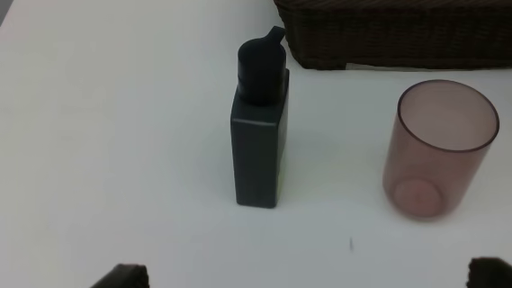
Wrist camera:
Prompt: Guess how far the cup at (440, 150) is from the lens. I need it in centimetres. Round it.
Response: 36 cm

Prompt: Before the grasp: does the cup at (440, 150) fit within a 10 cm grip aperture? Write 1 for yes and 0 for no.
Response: 1

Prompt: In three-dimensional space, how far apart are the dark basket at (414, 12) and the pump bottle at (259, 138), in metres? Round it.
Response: 0.20 m

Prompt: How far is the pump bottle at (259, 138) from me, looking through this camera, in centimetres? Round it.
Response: 37 cm

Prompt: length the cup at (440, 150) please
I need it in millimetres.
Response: 110 mm

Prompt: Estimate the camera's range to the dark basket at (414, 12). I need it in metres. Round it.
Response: 0.48 m

